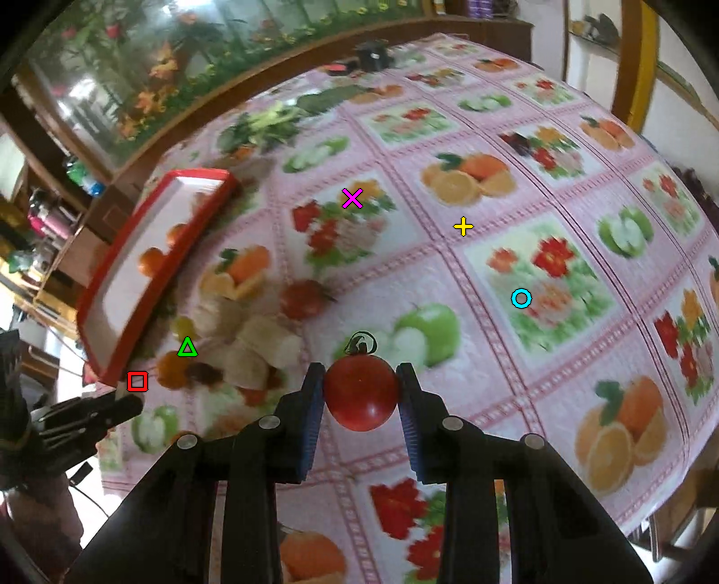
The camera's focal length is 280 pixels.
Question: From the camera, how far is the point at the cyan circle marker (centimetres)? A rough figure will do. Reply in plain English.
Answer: I'd estimate 16 centimetres.

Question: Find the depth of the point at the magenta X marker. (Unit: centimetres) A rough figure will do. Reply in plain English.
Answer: The camera is 24 centimetres from the point at the magenta X marker.

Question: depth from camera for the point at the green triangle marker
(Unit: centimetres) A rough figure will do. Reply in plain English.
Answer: Roughly 22 centimetres from the viewpoint.

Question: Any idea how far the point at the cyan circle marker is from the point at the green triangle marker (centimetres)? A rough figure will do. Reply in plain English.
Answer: Somewhere around 28 centimetres.

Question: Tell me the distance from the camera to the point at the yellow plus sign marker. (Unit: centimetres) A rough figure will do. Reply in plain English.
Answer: 20 centimetres.

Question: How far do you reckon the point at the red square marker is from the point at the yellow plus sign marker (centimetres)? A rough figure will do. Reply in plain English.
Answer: It's about 35 centimetres.

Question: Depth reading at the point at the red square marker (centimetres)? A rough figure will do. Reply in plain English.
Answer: Estimated at 22 centimetres.

